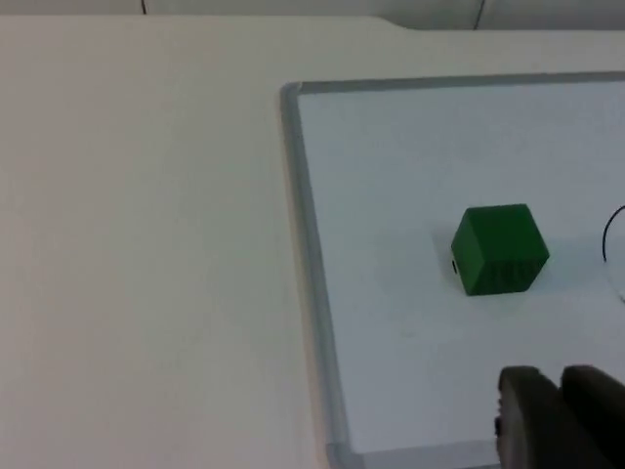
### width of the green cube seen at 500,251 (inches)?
2.7 in.

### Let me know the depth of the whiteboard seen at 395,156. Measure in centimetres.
56.1 cm.

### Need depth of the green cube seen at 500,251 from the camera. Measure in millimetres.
429 mm.

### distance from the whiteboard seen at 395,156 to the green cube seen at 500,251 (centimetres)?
16.8 cm.

